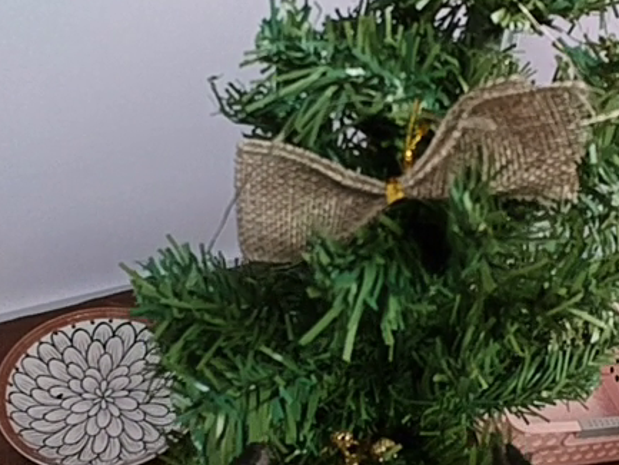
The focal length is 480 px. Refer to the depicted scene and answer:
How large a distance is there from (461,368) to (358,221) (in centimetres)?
5.2

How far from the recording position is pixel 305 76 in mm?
142

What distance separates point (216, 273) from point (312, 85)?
0.068 meters

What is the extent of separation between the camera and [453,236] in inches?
4.61

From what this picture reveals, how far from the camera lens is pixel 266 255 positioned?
0.155 meters

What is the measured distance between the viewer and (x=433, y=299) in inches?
4.98

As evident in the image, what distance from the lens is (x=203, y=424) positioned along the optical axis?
131 millimetres

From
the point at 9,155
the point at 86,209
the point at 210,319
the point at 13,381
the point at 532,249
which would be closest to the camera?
the point at 532,249

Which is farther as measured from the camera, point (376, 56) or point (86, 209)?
point (86, 209)

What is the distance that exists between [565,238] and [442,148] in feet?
0.155

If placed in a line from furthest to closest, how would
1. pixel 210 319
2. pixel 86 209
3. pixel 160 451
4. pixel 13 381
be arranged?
pixel 86 209, pixel 13 381, pixel 160 451, pixel 210 319

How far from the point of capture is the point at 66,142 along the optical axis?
491mm

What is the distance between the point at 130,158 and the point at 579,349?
0.509 metres

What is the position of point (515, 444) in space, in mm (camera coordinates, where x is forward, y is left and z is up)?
(351, -167, -180)

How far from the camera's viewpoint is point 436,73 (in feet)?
0.467

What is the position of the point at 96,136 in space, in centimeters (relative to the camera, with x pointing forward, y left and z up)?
(50.8, 24.5, 10.6)

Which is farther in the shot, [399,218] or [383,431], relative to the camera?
[383,431]

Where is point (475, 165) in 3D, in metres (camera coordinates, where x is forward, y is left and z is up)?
(0.117, -0.042, 0.017)

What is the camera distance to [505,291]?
0.126 metres

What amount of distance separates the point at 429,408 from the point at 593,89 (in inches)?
4.69

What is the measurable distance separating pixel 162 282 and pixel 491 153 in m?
0.104

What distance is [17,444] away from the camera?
12.79 inches

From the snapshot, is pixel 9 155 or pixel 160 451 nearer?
pixel 160 451
